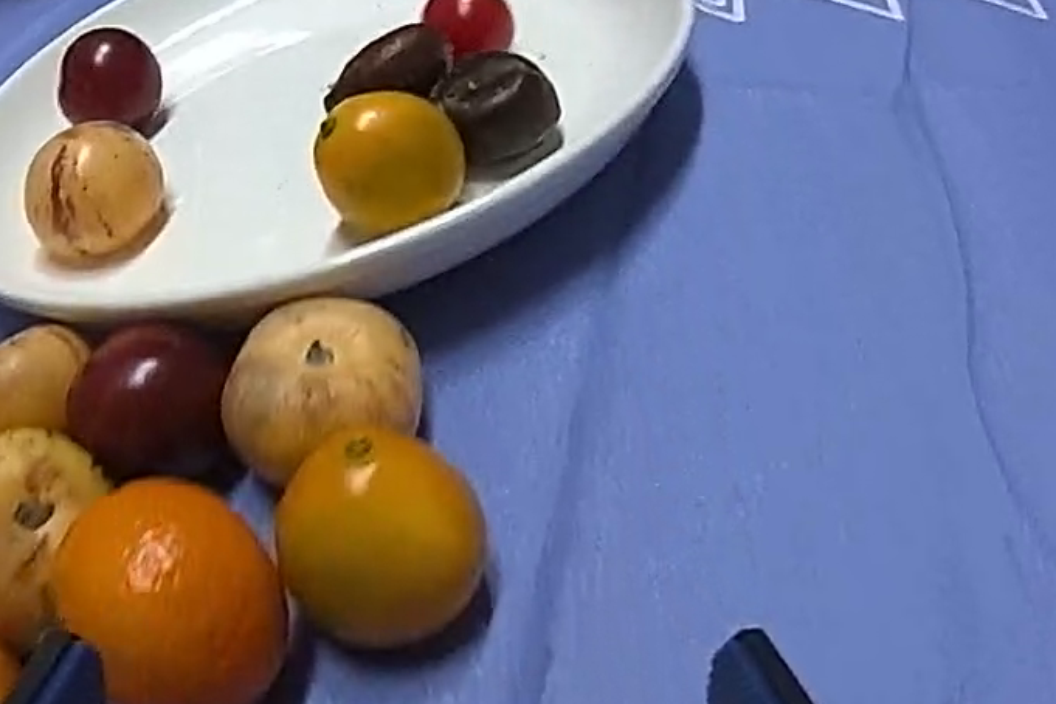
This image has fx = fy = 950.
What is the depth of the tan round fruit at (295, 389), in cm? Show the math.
True size ≈ 4.3 cm
Endpoints: (223, 419), (413, 342)
Size in pixels = √((413 - 223)² + (419 - 342)²) = 205 px
Depth = focal length × true size / size in pixels = 950 × 4.3 / 205 = 19.9 cm
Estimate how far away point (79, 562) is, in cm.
15.8
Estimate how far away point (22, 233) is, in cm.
29.9
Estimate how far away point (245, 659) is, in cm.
15.6
